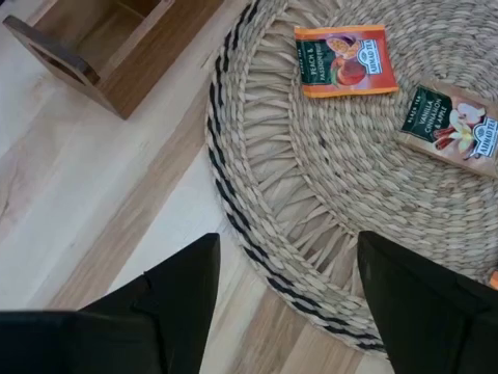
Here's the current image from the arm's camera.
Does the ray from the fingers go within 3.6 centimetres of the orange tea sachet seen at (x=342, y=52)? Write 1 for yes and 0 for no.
0
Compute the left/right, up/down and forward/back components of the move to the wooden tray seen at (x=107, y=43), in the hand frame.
left by 13.6 centimetres, up by 7.5 centimetres, forward by 20.1 centimetres
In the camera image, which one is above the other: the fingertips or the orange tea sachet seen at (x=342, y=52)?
the orange tea sachet seen at (x=342, y=52)
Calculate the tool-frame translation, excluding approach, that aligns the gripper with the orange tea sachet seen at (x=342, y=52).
right by 5.5 centimetres, up by 6.7 centimetres
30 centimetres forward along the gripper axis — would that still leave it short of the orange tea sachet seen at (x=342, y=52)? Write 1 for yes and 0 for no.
0
